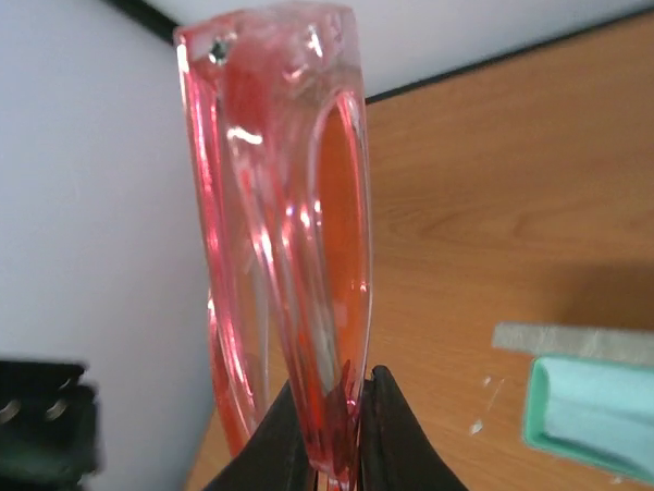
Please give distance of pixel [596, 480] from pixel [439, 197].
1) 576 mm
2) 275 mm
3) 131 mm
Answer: 2
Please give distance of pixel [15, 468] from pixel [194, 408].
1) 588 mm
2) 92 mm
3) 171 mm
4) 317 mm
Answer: 1
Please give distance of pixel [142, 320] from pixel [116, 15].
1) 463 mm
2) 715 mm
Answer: 1
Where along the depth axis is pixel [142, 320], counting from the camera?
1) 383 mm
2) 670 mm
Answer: 2
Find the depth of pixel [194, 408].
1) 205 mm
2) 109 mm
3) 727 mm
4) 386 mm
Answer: 3
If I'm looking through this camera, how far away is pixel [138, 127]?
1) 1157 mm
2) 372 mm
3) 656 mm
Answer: 3
